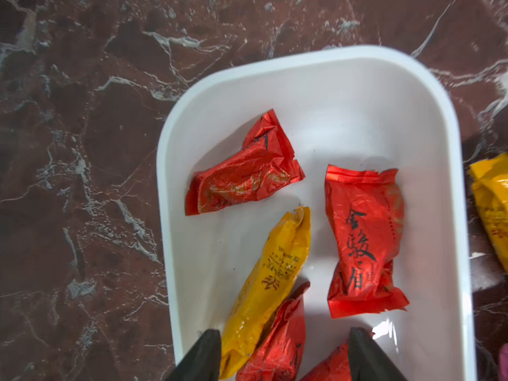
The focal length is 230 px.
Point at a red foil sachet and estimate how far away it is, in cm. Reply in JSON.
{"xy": [267, 376], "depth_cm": 15.2}
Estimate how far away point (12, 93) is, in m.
0.23
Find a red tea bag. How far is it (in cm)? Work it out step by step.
Position in the image: (262, 167)
Endpoints: (186, 194), (289, 143)
Size in pixels = sqrt((289 - 186)^2 + (194 - 143)^2) = 115 px
Real size ≈ 7.9 cm
Distance = focal length * real size / size in pixels = 230 * 7.9 / 115 = 15.8 cm
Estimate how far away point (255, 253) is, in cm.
19.5
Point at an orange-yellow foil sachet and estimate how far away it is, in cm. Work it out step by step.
Position in the image: (269, 282)
Endpoints: (220, 379), (308, 207)
Size in pixels = sqrt((308 - 220)^2 + (379 - 207)^2) = 193 px
Real size ≈ 11.0 cm
Distance = focal length * real size / size in pixels = 230 * 11.0 / 193 = 13.1 cm
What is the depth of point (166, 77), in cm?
20.4
